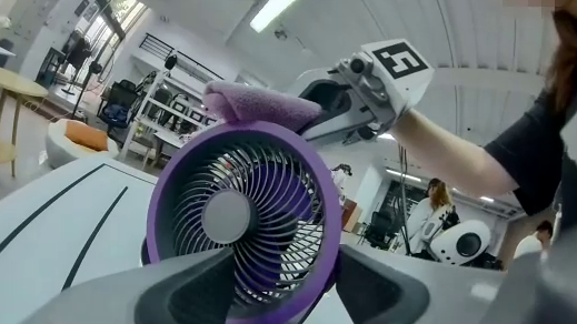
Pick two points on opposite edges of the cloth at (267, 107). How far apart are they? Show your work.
Actual size ≈ 11.6 cm
Opposite edges: (202, 98), (317, 115)
Size in pixels = √((317 − 202)² + (115 − 98)²) = 116 px
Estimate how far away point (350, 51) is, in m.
2.093
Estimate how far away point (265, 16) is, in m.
1.656
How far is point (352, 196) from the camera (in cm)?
496.6
